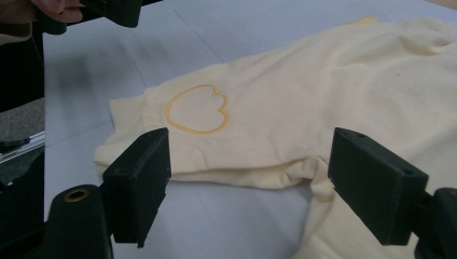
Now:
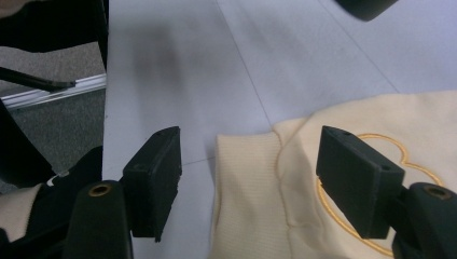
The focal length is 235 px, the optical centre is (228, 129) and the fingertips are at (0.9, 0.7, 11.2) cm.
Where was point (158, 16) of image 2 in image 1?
[79, 52]
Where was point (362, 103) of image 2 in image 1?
[195, 72]
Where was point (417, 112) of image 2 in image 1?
[226, 71]
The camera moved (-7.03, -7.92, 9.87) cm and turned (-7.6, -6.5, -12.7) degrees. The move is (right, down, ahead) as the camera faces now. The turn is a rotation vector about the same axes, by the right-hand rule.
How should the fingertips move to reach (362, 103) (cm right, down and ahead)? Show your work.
Match in image 1: (195, 72)
Lens distortion: small
With the camera's turn undone = (195, 72) rotated by (7.6, 6.5, 12.7) degrees = (238, 35)
Shift in x = 238 - 362 = -124 px
Pixels from centre = 238 - 228 = 10 px
Depth = (focal length * move right - pixels from centre * move ahead) / shift = (235 * (-7.03) - 10 * 9.87) / (-124) = (-1652.05 - 98.7) / (-124) = -1750.75 / (-124) = 14.1 cm
Right of the camera = (x - centre x) * depth / focal length = (362 - 228) * 14.1 / 235 = 8.0 cm
Down from the camera = (y - centre y) * depth / focal length = (103 - 129) * 14.1 / 235 = -1.6 cm
From the fingertips = (right, down, depth) - fingertips = (8.0, -1.6, 14.1) - (0.9, 0.7, 11.2) = (7.1, -2.3, 2.9) cm
Between the fingers? no
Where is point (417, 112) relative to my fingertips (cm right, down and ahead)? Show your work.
Match in image 1: (226, 71)
Lens distortion: small
With the camera's turn undone = (226, 71) rotated by (7.6, 6.5, 12.7) degrees = (270, 40)
Shift in x = 270 - 417 = -147 px
Pixels from centre = 270 - 228 = 42 px
Depth = (focal length * move right - pixels from centre * move ahead) / shift = (235 * (-7.03) - 42 * 9.87) / (-147) = (-1652.05 - 414.54) / (-147) = -2066.59 / (-147) = 14.1 cm
Right of the camera = (x - centre x) * depth / focal length = (417 - 228) * 14.1 / 235 = 11.3 cm
Down from the camera = (y - centre y) * depth / focal length = (112 - 129) * 14.1 / 235 = -1.0 cm
From the fingertips = (right, down, depth) - fingertips = (11.3, -1.0, 14.1) - (0.9, 0.7, 11.2) = (10.4, -1.7, 2.9) cm
Between the fingers? no
